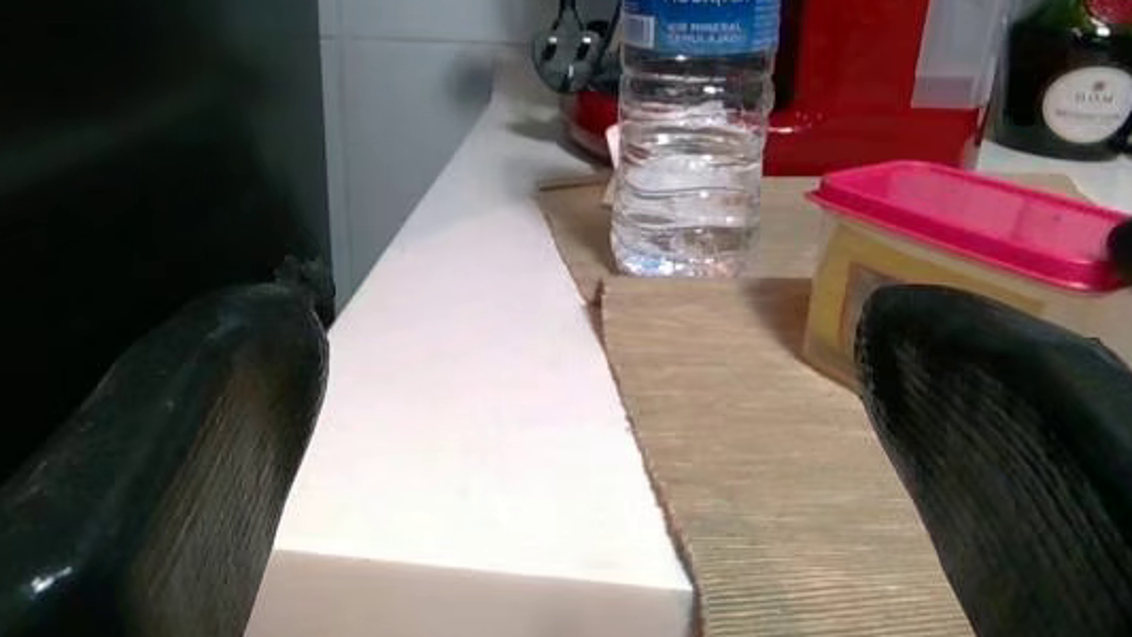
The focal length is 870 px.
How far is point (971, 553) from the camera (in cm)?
7.9
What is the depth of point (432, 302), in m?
0.34
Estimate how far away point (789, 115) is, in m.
0.50
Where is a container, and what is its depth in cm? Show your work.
Pixel: (907, 221)
Endpoints: (815, 278), (1107, 251)
Size in pixels = √((1107 - 815)² + (278 - 251)²) = 293 px
True size ≈ 8.4 cm
Distance = focal length × true size / size in pixels = 870 × 8.4 / 293 = 24.9 cm
